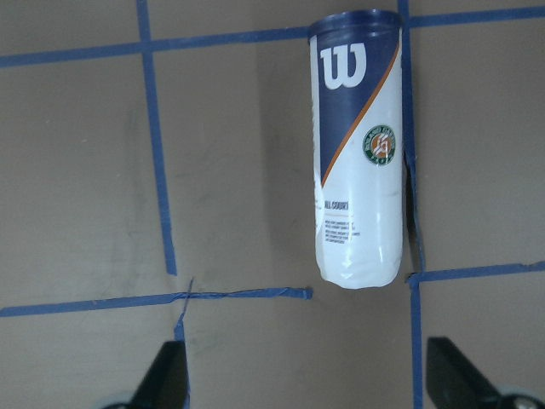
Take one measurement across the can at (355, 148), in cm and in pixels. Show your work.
Physical size: about 7.0 cm
Edge pixels: (314, 149), (402, 148)
Apparent size = sqrt((402 - 314)^2 + (149 - 148)^2) = 88 px
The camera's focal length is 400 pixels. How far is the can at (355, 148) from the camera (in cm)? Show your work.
Distance = focal length * physical size / apparent size = 400 * 7.0 / 88 = 31.8 cm
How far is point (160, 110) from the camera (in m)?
0.37
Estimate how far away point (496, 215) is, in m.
0.38
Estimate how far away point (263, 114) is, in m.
0.37
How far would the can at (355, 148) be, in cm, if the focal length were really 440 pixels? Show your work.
Distance = focal length * physical size / apparent size = 440 * 7.0 / 88 = 35.0 cm
